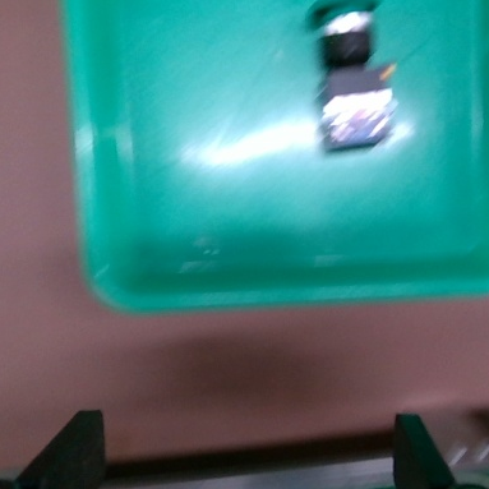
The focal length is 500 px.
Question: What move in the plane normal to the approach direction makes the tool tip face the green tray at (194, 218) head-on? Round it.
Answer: Left 0.04 m, up 0.06 m

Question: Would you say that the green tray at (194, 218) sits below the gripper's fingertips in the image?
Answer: No

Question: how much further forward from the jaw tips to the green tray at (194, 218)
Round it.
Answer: 0.14 m

